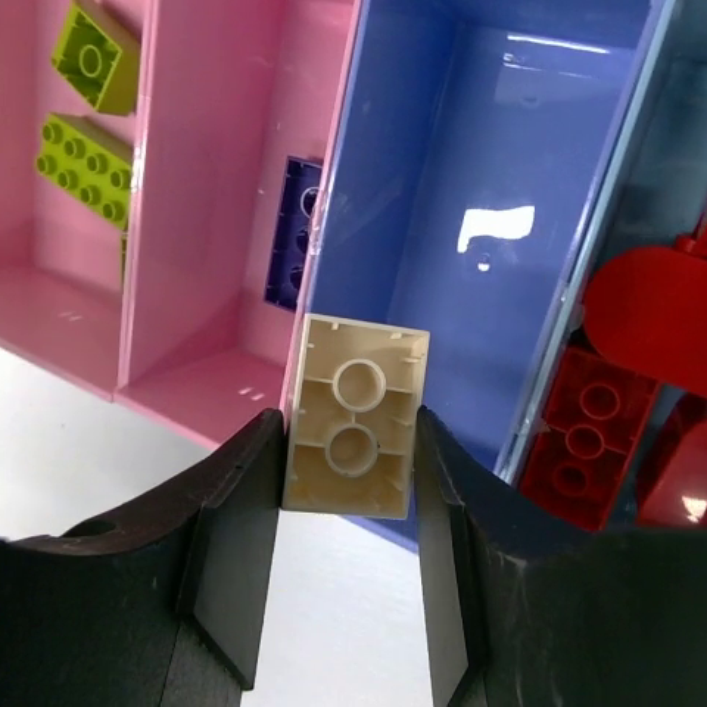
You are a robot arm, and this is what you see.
[request] To grab the deep blue bin at (504, 338), should the gripper move toward the left or right side of the image?
1. right
2. left
[reply] 1. right
[request] If you pull the deep blue bin at (504, 338) toward the centre of the photo, on which side of it are you, left or right?
1. right
2. left
[reply] 2. left
